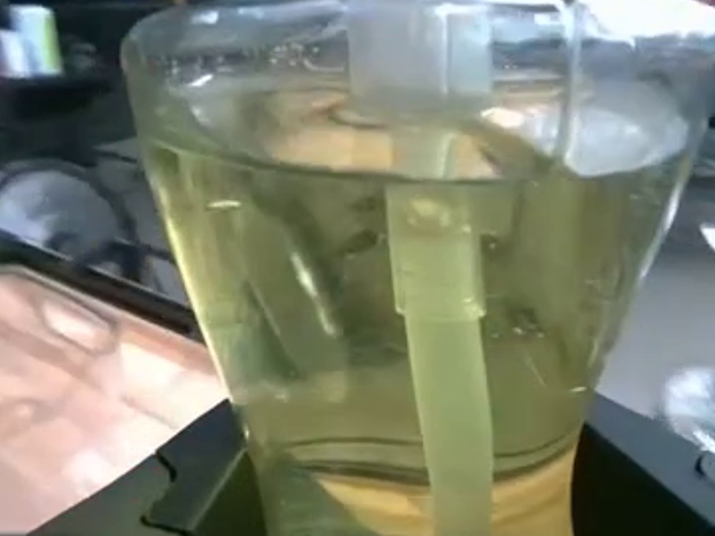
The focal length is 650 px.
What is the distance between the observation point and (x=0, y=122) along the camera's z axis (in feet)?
11.28

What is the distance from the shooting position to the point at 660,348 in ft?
7.05

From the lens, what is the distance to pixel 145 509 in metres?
0.06

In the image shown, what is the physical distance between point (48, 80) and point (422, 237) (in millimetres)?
2494

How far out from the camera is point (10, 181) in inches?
76.13

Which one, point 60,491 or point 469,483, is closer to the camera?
point 469,483

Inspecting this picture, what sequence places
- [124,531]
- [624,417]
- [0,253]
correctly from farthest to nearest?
[0,253]
[624,417]
[124,531]

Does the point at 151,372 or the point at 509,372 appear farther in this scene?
the point at 151,372

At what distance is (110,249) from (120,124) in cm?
353.1

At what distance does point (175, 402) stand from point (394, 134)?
0.47 m

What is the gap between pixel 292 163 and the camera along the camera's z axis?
61mm

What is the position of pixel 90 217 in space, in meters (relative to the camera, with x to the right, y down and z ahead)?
(-0.877, -0.165, 2.115)

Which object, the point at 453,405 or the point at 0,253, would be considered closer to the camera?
the point at 453,405

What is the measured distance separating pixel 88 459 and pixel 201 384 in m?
0.11

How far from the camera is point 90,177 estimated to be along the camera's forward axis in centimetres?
211.4

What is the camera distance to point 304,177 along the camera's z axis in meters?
0.06

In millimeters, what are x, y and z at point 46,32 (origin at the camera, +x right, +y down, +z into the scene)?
(-1059, -801, 2201)

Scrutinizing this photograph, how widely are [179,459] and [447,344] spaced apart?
0.110ft

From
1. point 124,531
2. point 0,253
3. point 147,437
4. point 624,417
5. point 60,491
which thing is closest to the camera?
point 124,531

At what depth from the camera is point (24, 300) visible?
0.64m

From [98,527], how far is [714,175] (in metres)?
3.44

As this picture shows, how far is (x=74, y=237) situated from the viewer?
2.08 m

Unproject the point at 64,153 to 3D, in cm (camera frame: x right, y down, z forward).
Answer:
(-164.2, -63.8, 361.5)
